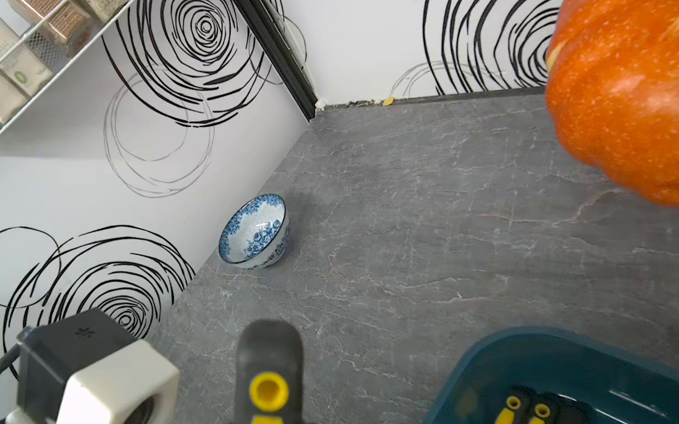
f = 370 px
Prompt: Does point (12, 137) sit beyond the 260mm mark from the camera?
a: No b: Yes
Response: b: Yes

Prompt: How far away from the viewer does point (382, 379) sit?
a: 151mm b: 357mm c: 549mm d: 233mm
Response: b: 357mm

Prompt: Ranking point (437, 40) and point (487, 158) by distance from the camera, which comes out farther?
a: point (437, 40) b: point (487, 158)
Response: a: point (437, 40)

